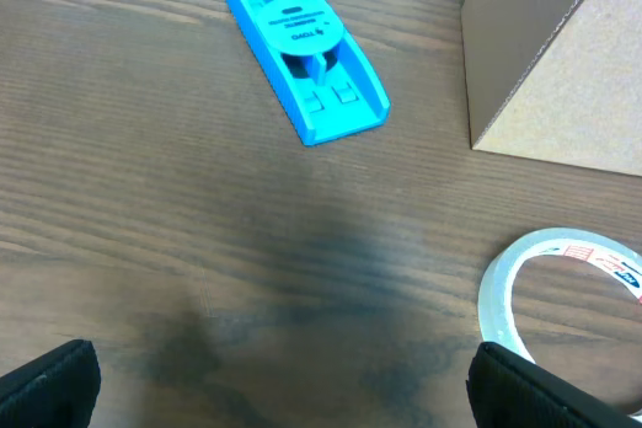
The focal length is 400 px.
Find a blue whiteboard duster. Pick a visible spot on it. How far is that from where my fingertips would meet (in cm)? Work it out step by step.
Where the fingertips would meet: pixel (277, 363), depth ≈ 9.5 cm
Blue whiteboard duster: pixel (322, 79), depth ≈ 23.5 cm
Ahead = object depth - fingertip depth = 23.5 - 9.5 = 14.0 cm
Right of the fingertips ≈ 2.6 cm
Down from the fingertips ≈ -11.8 cm
Total distance = √(ahead² + right² + down²) = √(14.0² + 2.6² + (-11.8)²) = 18.5 cm
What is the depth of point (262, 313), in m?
0.180
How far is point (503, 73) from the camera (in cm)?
20.4
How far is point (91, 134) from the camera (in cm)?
22.2
